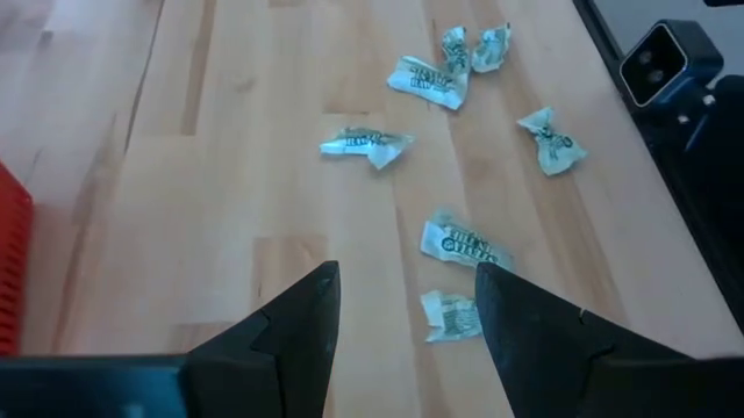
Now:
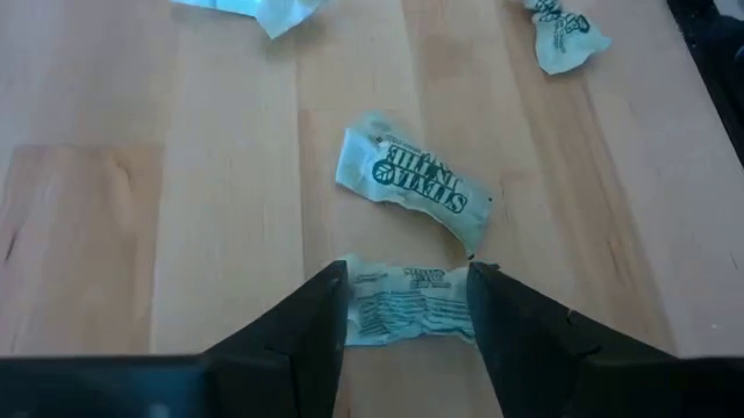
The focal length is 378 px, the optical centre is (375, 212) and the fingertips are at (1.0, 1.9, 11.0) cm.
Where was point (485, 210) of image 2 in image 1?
[509, 264]
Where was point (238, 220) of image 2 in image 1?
[369, 275]
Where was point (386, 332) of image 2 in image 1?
[459, 332]
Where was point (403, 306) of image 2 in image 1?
[468, 317]
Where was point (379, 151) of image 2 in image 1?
[445, 232]
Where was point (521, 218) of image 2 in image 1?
[532, 268]
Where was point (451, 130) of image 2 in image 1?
[487, 216]
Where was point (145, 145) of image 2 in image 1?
[316, 234]
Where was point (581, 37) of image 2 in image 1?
[567, 150]
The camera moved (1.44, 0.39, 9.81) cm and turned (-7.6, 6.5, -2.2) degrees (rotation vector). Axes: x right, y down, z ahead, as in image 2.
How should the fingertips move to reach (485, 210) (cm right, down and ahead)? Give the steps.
Match in image 1: (509, 264)
Lens distortion: small
Corrected for the turn = (509, 264) rotated by (7.6, -6.5, 2.2) degrees = (460, 217)
Parallax in x = 460 - 485 = -25 px
Pixels from centre = 460 - 375 = 85 px
Depth = (focal length × move right - pixels from centre × move ahead) / parallax = (378 × 1.44 - 85 × 9.81) / (-25) = (544.32 - 833.85) / (-25) = -289.53 / (-25) = 11.6 cm
Right of the camera = (x - centre x) × depth / focal length = (485 - 375) × 11.6 / 378 = 3.4 cm
Down from the camera = (y - centre y) × depth / focal length = (210 - 212) × 11.6 / 378 = -0.1 cm
Offset = (right, down, depth) - fingertips = (3.4, -0.1, 11.6) - (1.0, 1.9, 11.0) = (2.4, -2.0, 0.6) cm
Would the fingertips close on that exact spot? maybe
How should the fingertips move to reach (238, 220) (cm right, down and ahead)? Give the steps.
Match in image 1: (369, 275)
Lens distortion: small
Corrected for the turn = (369, 275) rotated by (7.6, -6.5, 2.2) degrees = (325, 223)
Parallax in x = 325 - 238 = 87 px
Pixels from centre = 325 - 375 = -50 px
Depth = (focal length × move right - pixels from centre × move ahead) / parallax = (378 × 1.44 - (-50) × 9.81) / 87 = (544.32 - (-490.5)) / 87 = 1034.82 / 87 = 11.9 cm
Right of the camera = (x - centre x) × depth / focal length = (238 - 375) × 11.9 / 378 = -4.3 cm
Down from the camera = (y - centre y) × depth / focal length = (220 - 212) × 11.9 / 378 = 0.3 cm
Offset = (right, down, depth) - fingertips = (-4.3, 0.3, 11.9) - (1.0, 1.9, 11.0) = (-5.3, -1.6, 0.9) cm
Would the fingertips close on that exact spot? no
